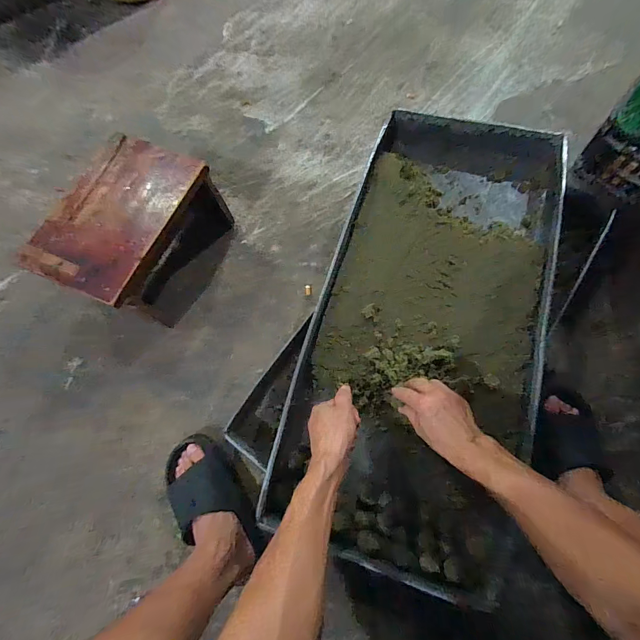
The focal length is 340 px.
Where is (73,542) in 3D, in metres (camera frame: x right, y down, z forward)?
(-0.462, 0.419, 0.678)

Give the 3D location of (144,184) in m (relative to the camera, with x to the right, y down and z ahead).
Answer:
(-0.328, -0.257, 0.658)

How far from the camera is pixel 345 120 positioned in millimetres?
917

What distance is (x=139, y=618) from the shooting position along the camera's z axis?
1.277 feet

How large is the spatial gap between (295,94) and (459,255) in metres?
0.696

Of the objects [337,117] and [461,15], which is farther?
[461,15]

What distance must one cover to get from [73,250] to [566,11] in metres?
1.500

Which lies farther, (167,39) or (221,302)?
(167,39)

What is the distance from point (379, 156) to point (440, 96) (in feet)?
1.367

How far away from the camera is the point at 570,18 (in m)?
0.971

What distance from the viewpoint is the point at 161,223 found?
2.056 ft

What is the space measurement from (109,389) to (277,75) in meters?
0.957

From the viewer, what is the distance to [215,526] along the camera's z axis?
553 mm

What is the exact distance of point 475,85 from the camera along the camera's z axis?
36.47 inches

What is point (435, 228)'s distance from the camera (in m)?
0.667

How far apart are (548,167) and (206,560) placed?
3.020 ft

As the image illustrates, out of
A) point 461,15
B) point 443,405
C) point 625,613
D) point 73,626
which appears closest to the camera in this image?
point 625,613

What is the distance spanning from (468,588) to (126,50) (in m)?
1.641

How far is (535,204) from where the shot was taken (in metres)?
0.674

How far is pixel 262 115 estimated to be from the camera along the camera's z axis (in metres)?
0.931

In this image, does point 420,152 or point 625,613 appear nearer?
point 625,613

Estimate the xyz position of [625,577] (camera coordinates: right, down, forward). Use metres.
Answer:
(0.238, 0.200, 0.255)

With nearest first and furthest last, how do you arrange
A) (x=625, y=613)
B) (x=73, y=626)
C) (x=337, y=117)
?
(x=625, y=613) < (x=73, y=626) < (x=337, y=117)
